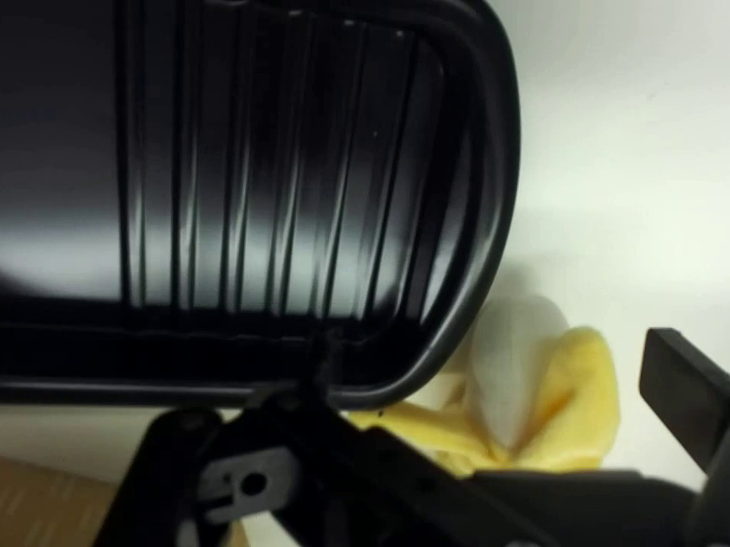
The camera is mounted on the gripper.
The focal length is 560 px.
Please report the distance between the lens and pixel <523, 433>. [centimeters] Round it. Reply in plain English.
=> The depth of pixel <523, 433> is 20 cm.
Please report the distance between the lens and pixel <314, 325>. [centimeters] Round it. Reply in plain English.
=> The depth of pixel <314, 325> is 23 cm.
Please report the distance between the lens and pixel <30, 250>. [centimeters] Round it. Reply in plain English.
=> The depth of pixel <30, 250> is 20 cm.
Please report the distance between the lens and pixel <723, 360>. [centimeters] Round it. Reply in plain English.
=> The depth of pixel <723, 360> is 27 cm.
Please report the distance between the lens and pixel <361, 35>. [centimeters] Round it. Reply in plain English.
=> The depth of pixel <361, 35> is 19 cm.
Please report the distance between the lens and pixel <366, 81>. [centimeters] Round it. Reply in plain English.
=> The depth of pixel <366, 81> is 19 cm.
